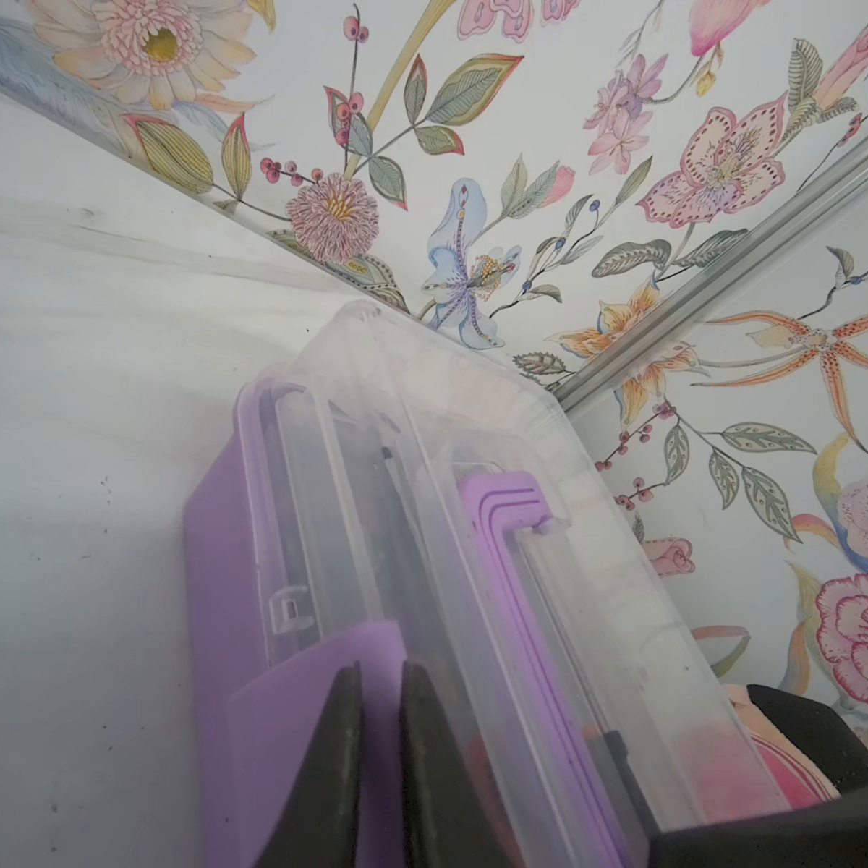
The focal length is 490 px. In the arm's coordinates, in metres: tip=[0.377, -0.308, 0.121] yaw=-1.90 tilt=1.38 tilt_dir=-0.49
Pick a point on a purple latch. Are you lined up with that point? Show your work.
Purple latch: at (290, 691)
Spot straight below the gripper: (146, 826)
Offset right in the image ~ -0.004 m
Offset up in the image ~ 0.010 m
Image right, in the arm's axes = (cos(yaw), sin(yaw)) = (cos(-1.90), sin(-1.90)) = (-0.323, -0.946)
Image up, in the arm's axes = (-sin(yaw), cos(yaw)) = (0.946, -0.323)
Move = offset right * image right + offset up * image up = -0.004 * (-0.323, -0.946) + 0.010 * (0.946, -0.323) = (0.011, 0.001) m
Goal = tip + move = (0.377, -0.308) + (0.011, 0.001) = (0.388, -0.307) m
Length of the move = sqrt(0.011**2 + 0.001**2) = 0.011 m
Lined up (within 0.02 m)? 0.011 < 0.02, so yes
